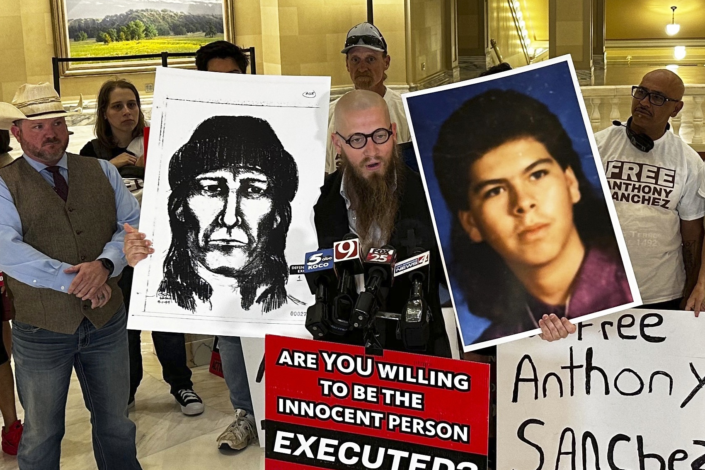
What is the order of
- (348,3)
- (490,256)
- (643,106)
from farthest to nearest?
1. (348,3)
2. (643,106)
3. (490,256)

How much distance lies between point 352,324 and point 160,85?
1.63m

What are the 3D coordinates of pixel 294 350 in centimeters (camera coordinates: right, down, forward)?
(-19, 38, 379)

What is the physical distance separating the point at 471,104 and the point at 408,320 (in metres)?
0.98

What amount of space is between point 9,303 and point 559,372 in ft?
9.67

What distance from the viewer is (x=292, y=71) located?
19.8 m

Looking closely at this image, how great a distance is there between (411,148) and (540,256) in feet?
2.13

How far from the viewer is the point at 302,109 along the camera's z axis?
4.66 m

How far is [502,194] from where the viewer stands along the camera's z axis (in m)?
4.35

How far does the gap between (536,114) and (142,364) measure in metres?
4.62

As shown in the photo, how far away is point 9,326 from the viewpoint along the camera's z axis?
7.01 metres

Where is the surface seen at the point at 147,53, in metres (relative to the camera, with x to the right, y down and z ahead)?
(-3.44, -3.04, 19.71)

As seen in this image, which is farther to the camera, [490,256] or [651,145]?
[651,145]

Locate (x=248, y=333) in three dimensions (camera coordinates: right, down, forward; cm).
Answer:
(-42, 40, 464)

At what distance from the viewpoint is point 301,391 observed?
380 centimetres

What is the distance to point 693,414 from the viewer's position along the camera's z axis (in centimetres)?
532

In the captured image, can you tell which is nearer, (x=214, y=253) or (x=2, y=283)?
(x=214, y=253)

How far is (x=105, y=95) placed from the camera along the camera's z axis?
6706 millimetres

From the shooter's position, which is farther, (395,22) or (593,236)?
(395,22)

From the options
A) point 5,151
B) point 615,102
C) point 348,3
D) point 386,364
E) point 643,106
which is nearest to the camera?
point 386,364

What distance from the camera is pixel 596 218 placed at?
172 inches

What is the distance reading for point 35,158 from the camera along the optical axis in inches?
200

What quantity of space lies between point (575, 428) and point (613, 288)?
4.48 feet
